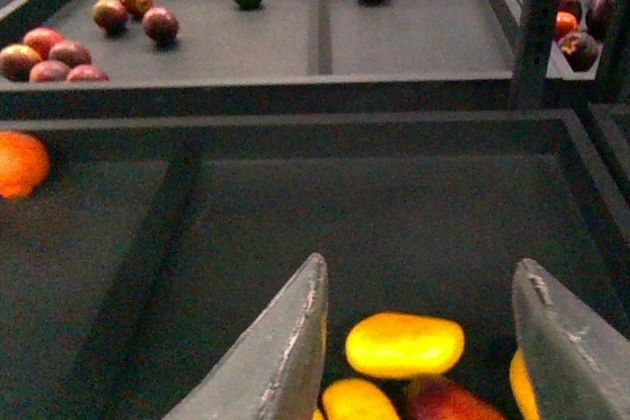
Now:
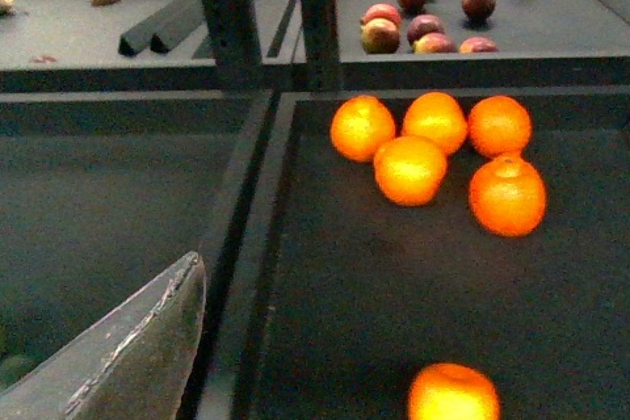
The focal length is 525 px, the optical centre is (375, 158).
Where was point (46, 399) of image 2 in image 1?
on the gripper
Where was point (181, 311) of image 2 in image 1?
on the gripper
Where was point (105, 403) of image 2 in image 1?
on the gripper
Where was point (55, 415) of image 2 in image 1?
on the gripper
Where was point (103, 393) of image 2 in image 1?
on the gripper
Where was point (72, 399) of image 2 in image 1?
on the gripper
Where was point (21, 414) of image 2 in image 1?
on the gripper
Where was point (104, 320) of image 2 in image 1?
on the gripper
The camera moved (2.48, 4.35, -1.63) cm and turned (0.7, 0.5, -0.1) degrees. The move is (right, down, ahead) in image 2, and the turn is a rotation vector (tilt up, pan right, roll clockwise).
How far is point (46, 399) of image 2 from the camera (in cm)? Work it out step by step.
Same point in image 1: it moves with the camera, so can't triangulate
Depth ≈ 6.4 cm
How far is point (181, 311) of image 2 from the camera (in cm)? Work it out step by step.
Same point in image 1: it moves with the camera, so can't triangulate
Depth ≈ 8.8 cm
